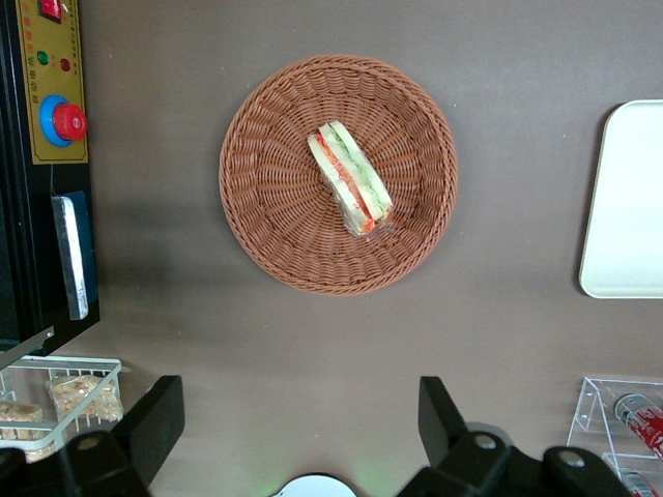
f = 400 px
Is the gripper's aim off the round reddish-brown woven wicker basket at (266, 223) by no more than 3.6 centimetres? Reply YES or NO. NO
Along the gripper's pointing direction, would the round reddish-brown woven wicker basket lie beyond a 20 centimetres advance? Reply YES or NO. YES
